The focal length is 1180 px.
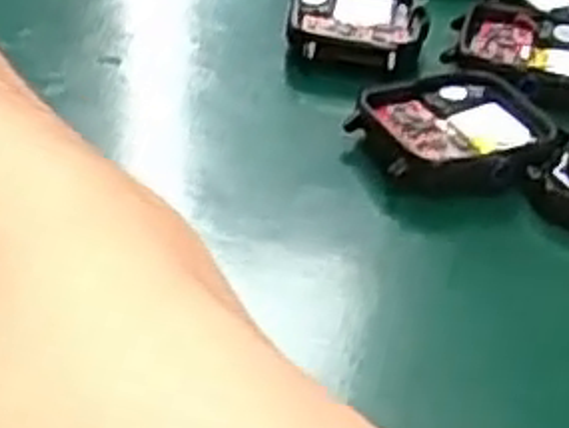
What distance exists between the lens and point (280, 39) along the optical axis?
1.074ft

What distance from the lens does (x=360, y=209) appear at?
0.290m

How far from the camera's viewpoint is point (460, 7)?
349mm

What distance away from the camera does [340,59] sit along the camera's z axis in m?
0.320

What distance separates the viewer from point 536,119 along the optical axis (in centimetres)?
29.4

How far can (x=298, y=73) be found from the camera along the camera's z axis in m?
0.323

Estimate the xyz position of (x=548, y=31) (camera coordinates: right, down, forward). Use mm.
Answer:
(75, -52, 334)

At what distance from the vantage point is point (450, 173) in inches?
10.93

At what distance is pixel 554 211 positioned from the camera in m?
0.276

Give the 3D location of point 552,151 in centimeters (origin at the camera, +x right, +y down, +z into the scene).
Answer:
(6.5, -1.5, 28.7)

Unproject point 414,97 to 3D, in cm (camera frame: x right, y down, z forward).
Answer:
(3.3, -3.0, 30.1)

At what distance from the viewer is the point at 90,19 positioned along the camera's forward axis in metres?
0.336
